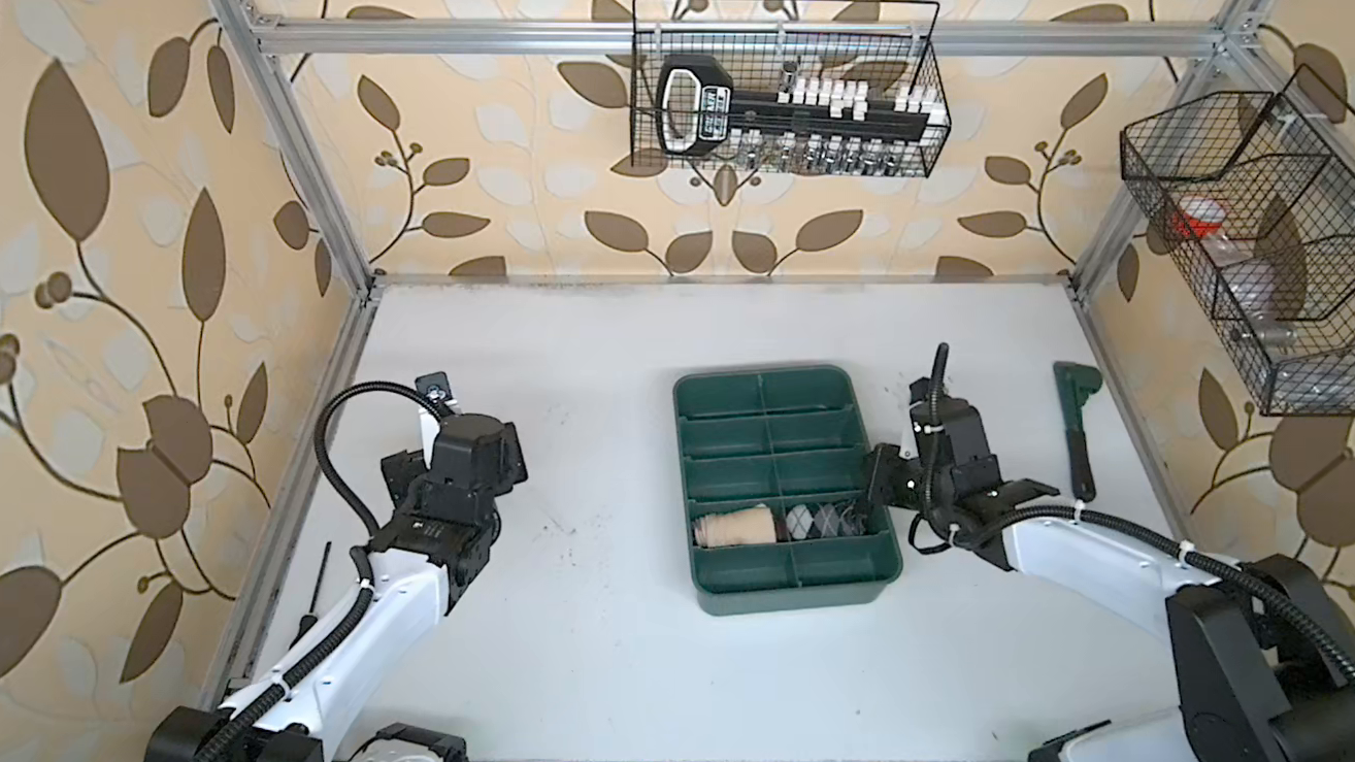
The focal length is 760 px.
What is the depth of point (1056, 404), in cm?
107.3
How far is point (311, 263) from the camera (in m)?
1.145
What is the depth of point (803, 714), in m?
0.814
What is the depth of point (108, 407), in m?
0.730
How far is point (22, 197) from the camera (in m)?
0.646
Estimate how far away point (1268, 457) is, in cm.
88.9
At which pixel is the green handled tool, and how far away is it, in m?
(1073, 383), 1.081 m
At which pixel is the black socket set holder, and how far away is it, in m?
(699, 106), 0.849 m
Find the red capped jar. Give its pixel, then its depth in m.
(1199, 217), 0.820 m
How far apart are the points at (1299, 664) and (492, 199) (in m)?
1.041
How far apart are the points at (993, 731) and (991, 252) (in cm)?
71.6
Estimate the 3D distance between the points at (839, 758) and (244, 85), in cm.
105.8
